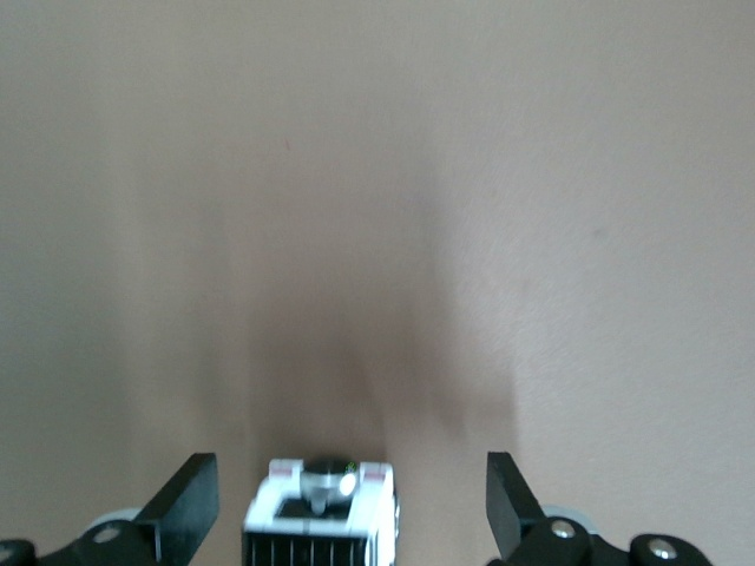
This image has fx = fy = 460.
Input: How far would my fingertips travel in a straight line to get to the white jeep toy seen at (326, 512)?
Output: approx. 0.7 inches
